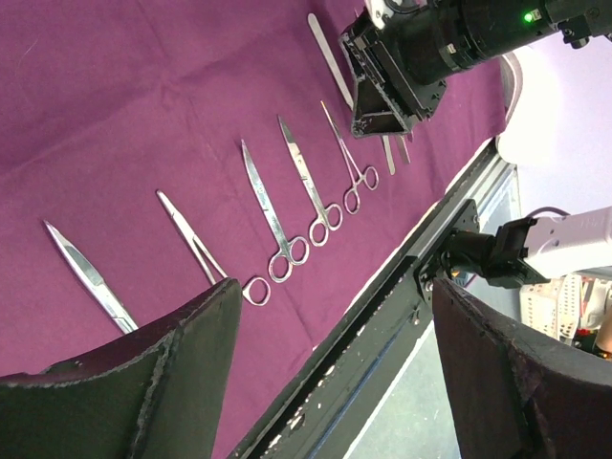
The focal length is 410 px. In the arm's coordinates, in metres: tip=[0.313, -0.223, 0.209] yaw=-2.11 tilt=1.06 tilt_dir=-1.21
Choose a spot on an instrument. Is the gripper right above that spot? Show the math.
Instrument: pixel (200, 251)
Spot straight below the gripper: (123, 236)
Gap right in the image ~ 0.058 m
Gap up in the image ~ -0.018 m
Image right, in the arm's axes = (cos(yaw), sin(yaw)) = (cos(-2.11), sin(-2.11)) = (-0.513, -0.858)
Image up, in the arm's axes = (-sin(yaw), cos(yaw)) = (0.858, -0.513)
Move = gap right * image right + gap up * image up = 0.058 * (-0.513, -0.858) + (-0.018) * (0.858, -0.513) = (-0.045, -0.041) m
New position = tip + move = (0.313, -0.223) + (-0.045, -0.041) = (0.268, -0.264) m
Distance to move = sqrt((-0.045)**2 + (-0.041)**2) = 0.061 m
Lined up (within 0.02 m)? 0.061 >= 0.02, so no
